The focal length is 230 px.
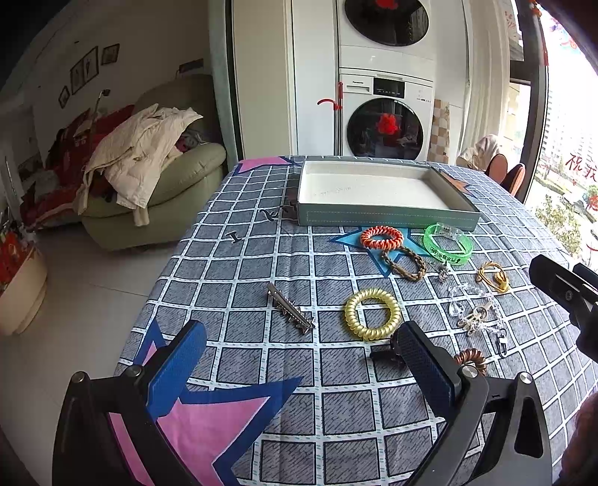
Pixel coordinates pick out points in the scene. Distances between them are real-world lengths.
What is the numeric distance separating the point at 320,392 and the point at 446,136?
5.502 ft

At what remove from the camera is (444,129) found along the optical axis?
1.157 m

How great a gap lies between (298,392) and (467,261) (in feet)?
0.861

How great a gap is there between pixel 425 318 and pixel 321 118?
1368 millimetres

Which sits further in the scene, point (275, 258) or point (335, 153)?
point (335, 153)

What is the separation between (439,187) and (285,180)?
0.324m

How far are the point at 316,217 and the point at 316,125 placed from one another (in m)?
1.216

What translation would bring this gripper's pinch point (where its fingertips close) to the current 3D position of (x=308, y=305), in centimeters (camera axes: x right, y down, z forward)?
(0.7, 1.2, 8.3)

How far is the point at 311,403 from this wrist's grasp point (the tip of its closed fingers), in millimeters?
75

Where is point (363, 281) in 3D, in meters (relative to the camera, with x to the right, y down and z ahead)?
(0.064, 0.027, 0.235)

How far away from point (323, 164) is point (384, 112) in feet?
3.387

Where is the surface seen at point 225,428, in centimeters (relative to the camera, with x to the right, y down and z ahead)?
(-5.6, 12.7, 12.8)

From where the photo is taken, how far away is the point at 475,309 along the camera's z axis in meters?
0.187

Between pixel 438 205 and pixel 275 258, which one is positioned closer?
pixel 275 258

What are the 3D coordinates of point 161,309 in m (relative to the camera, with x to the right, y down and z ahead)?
(-0.151, 0.058, 0.211)

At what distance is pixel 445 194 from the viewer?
0.384m

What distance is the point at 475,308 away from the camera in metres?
0.187

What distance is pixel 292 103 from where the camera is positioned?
3.302 ft

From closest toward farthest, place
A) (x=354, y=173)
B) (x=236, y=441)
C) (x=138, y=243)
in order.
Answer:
(x=236, y=441), (x=354, y=173), (x=138, y=243)

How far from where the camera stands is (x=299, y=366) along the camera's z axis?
0.168 metres

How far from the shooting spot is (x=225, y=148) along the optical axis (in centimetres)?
112.6

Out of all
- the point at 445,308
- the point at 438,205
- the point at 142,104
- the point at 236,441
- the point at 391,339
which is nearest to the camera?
the point at 236,441

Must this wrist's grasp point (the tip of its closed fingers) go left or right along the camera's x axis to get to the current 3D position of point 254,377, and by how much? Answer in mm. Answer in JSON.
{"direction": "left", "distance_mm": 37}

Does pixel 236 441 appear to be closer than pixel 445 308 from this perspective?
Yes

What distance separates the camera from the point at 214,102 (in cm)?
104.8

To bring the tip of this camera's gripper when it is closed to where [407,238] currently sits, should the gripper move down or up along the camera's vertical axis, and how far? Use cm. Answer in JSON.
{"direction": "up", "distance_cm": 5.8}

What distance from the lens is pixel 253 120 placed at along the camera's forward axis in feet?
3.274
